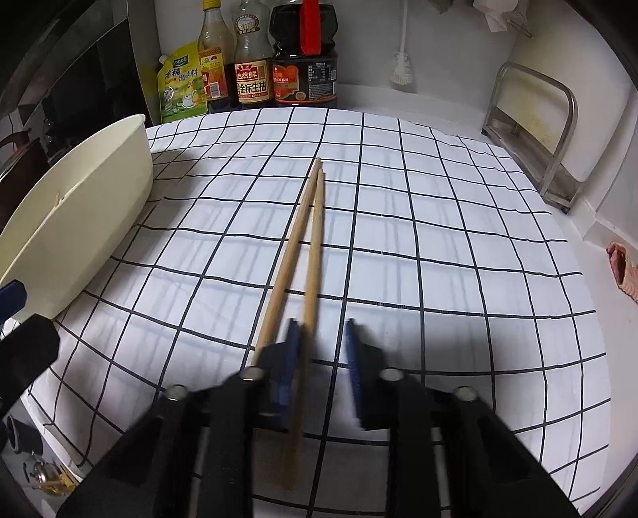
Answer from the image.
[request] What depth does the camera see the checked cloth at column 439, row 247 at?
[reply] 6.4in
[request] Say the depth of the spot at pixel column 140, row 155.
[reply] 6.3in
[request] How far is the spot at pixel column 140, row 155 located from the checked cloth at column 439, row 247?
[reply] 10.4in
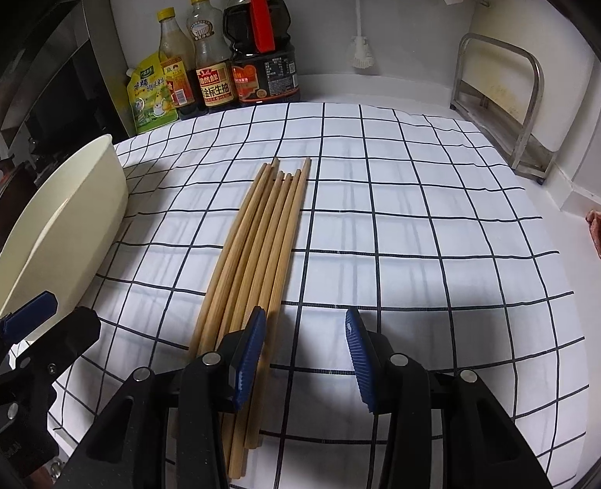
[request] What depth does the camera see the spot at pixel column 485, row 128 at?
[reply] 9.2in
[request] Say the depth of the spot at pixel column 201, row 202.
[reply] 8.1in
[request] How far is the spot at pixel column 296, row 58 located from the spot at pixel column 458, row 283?
[reply] 16.4in
